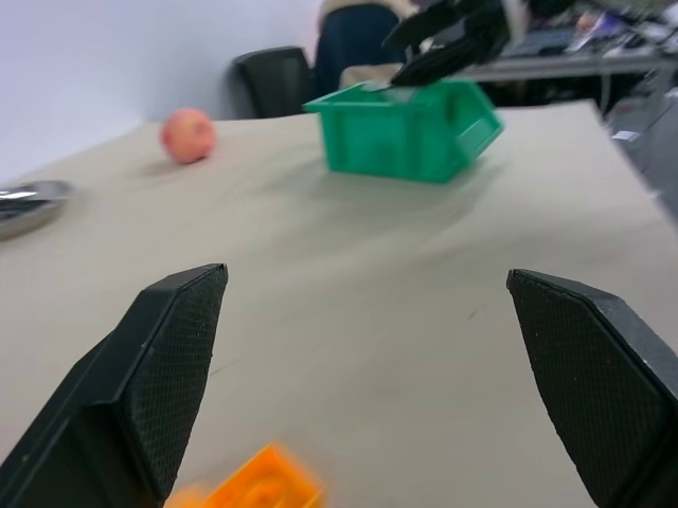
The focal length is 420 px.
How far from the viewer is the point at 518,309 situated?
9.9 cm

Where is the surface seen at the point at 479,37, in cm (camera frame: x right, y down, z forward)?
(12.7, -19.9, 37.7)

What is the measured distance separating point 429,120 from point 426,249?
5.65 inches

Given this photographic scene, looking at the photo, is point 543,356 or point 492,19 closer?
point 543,356

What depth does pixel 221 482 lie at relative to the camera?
171mm

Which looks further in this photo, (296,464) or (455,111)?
(455,111)

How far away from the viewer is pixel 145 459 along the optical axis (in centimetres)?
6.2

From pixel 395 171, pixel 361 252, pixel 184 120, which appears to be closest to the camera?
pixel 361 252

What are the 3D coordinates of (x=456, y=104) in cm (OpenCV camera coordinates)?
(13.6, -17.7, 48.5)

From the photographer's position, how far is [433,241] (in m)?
0.340

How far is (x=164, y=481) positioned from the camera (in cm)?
6.7

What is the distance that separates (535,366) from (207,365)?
0.070 m

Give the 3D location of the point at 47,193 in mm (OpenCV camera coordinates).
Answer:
(-362, -78, 512)

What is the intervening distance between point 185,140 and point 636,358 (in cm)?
63.1

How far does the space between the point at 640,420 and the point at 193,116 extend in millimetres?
638

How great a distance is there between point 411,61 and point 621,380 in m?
0.405

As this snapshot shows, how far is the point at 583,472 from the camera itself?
0.072 m

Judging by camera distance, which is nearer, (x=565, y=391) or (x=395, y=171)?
(x=565, y=391)

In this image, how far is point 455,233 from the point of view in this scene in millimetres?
348

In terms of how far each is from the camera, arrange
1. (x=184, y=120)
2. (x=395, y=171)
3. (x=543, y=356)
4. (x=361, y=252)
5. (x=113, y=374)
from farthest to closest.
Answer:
(x=184, y=120) > (x=395, y=171) > (x=361, y=252) > (x=543, y=356) > (x=113, y=374)

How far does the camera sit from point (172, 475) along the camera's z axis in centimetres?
7.0

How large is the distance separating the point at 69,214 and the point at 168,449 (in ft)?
1.724

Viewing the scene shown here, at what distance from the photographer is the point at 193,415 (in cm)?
7.9
